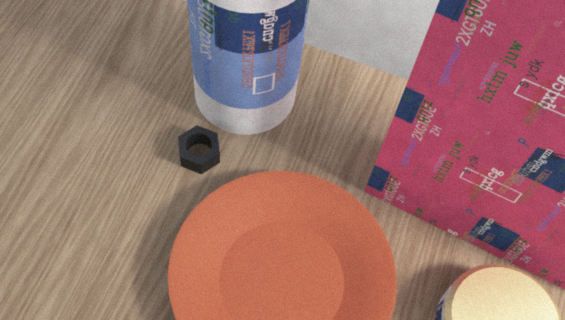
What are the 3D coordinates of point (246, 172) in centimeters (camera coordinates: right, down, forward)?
(-2.9, 1.0, 56.4)

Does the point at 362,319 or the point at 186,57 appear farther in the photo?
the point at 186,57

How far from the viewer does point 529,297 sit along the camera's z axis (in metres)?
0.49

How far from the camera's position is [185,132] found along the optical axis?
1.831 feet

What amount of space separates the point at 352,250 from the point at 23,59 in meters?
0.33

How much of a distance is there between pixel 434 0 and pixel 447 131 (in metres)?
0.59

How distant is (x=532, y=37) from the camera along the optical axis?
349mm

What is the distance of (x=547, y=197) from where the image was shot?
44.9cm

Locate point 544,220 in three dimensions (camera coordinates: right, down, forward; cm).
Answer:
(18.0, 4.1, 47.2)

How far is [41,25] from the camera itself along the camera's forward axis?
0.62 meters

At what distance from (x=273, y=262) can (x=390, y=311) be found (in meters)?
0.10

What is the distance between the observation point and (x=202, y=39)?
0.49m

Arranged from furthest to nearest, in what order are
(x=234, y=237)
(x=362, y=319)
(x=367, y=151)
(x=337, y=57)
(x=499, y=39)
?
(x=337, y=57), (x=367, y=151), (x=234, y=237), (x=362, y=319), (x=499, y=39)

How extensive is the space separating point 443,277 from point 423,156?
0.360 feet

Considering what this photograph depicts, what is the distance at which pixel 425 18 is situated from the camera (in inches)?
40.28

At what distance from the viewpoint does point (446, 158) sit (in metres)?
0.47

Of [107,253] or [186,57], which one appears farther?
[186,57]
